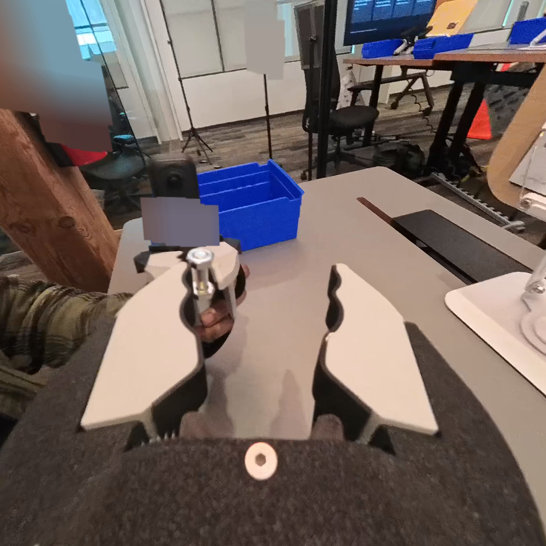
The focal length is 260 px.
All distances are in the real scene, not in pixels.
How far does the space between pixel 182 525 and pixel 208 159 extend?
12.541ft

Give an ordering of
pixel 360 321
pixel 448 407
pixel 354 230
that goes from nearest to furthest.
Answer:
pixel 448 407 < pixel 360 321 < pixel 354 230

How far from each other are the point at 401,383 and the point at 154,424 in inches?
2.51

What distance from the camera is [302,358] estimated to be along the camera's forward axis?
341mm

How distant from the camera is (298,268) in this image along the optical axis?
0.478 meters

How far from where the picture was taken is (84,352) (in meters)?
0.072

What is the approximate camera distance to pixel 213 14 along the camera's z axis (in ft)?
12.656

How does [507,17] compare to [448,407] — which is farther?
[507,17]

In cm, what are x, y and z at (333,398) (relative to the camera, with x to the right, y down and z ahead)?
(1.6, 3.4, 6.9)

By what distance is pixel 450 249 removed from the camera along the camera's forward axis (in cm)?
48.7

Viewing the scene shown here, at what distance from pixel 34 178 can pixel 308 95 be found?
87.88 inches

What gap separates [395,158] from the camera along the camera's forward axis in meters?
2.516

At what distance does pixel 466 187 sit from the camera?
2.216 metres

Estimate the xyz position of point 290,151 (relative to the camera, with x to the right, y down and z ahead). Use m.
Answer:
(0.214, -1.563, 3.405)

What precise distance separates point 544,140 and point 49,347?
622 millimetres

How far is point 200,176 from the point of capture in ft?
1.969

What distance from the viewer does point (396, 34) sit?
140.23 inches

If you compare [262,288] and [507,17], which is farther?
[507,17]

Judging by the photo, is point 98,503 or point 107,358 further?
point 107,358

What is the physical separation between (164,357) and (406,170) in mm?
2925

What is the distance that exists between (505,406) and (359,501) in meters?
0.352

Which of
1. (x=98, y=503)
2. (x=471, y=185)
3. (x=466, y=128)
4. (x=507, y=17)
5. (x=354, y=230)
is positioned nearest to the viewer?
(x=98, y=503)

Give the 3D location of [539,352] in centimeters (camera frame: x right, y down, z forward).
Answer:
(32.1, 9.7, 32.2)
